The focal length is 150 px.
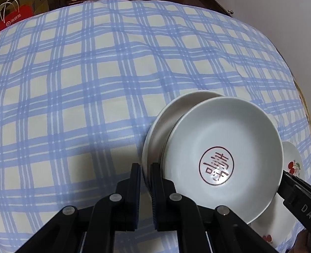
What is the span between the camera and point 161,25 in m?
0.23

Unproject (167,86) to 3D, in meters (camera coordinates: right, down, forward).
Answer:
(0.016, -0.050, 0.189)

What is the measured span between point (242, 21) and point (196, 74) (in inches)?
58.61

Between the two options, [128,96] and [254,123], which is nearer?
[254,123]

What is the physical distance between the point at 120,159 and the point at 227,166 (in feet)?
0.37

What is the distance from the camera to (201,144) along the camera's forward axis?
5.65 inches

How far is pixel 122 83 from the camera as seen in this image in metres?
0.18

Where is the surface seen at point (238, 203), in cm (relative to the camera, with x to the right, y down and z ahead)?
(8.7, 7.8, 12.7)

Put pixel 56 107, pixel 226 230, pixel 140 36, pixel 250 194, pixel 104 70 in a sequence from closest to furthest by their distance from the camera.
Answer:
pixel 226 230 → pixel 250 194 → pixel 56 107 → pixel 104 70 → pixel 140 36

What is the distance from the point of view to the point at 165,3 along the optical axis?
0.26 meters

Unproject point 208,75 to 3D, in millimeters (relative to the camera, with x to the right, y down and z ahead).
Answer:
(82, -79, 217)

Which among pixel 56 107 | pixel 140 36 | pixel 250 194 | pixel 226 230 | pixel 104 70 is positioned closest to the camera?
pixel 226 230

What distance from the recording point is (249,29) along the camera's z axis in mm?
330

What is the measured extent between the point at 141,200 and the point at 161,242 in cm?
5.9

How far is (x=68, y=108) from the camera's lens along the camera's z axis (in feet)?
0.51

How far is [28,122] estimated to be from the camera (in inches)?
5.42

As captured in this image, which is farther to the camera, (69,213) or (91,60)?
(91,60)

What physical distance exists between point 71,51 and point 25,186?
19.0 cm

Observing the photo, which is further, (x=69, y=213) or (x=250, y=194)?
(x=250, y=194)

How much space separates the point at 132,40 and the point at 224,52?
6.92 inches

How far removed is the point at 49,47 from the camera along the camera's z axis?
0.17m

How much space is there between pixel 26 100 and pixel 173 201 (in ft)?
0.67

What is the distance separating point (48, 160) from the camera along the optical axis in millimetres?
133
